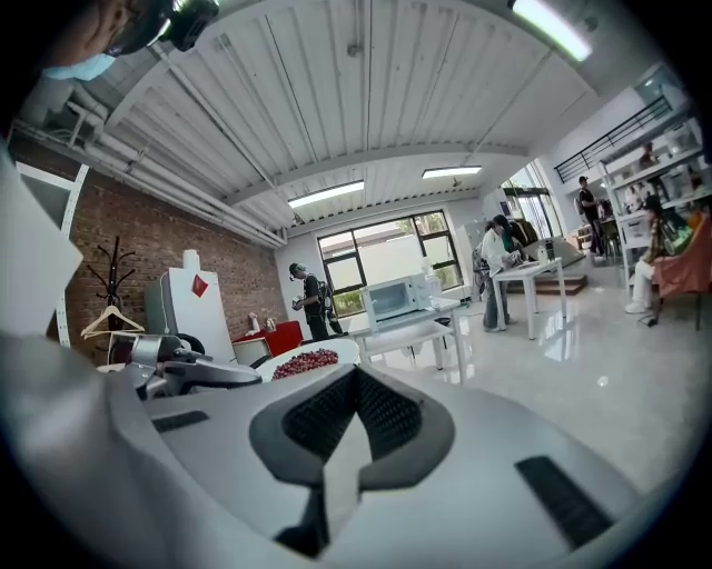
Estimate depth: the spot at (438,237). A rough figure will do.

The spot at (438,237) sits about 353 cm away.

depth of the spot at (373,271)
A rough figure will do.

The depth is 361 cm.

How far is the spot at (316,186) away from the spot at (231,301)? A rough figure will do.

About 198 cm, straight-line.

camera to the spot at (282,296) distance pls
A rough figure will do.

Its depth is about 333 cm.

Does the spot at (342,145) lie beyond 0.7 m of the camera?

yep

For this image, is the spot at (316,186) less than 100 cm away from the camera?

nope

